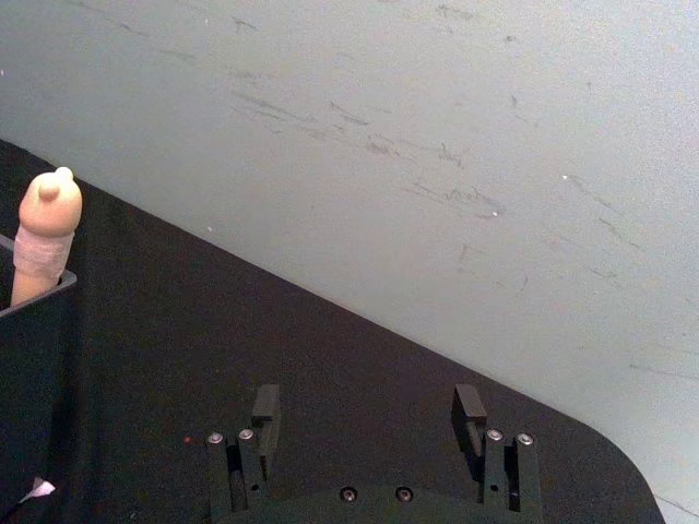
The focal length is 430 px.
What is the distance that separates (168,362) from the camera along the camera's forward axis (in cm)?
30.5

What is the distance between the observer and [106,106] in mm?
453

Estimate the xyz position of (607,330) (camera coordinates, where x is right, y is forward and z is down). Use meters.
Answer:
(0.240, 0.393, 0.062)

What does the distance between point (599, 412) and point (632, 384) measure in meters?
0.043

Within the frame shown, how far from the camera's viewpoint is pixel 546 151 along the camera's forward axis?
35.3 cm

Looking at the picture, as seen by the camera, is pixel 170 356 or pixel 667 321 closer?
pixel 170 356

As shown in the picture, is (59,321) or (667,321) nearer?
(59,321)

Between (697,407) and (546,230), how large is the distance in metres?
0.224

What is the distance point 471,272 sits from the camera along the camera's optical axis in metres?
0.407

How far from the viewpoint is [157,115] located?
44.0 cm

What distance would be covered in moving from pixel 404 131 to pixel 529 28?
12.1cm

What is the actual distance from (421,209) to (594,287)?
0.557 feet

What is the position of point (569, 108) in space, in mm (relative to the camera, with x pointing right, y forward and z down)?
(176, 337, -122)

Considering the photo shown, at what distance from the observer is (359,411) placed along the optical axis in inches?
12.98

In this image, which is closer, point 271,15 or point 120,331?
point 120,331

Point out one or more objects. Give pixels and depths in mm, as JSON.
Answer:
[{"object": "spoon handle", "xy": [46, 234], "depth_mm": 139}]

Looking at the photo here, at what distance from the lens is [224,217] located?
46.0 cm

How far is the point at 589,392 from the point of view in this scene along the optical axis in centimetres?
41.9
